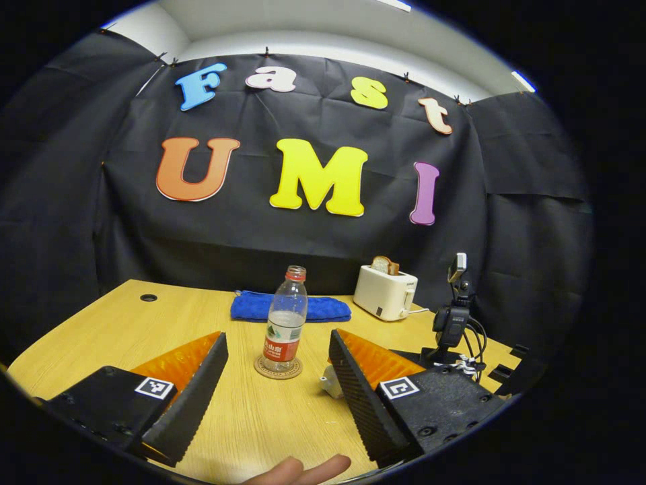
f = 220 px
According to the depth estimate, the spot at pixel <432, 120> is 74.5 cm from the camera.
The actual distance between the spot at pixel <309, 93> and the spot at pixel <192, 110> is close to 47.0 cm.
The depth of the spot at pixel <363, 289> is 66.3 cm.
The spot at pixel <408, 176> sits 78.1 cm from the camera.
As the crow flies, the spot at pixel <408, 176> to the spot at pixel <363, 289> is 52.7 cm.
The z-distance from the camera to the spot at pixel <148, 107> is 46.6 cm.
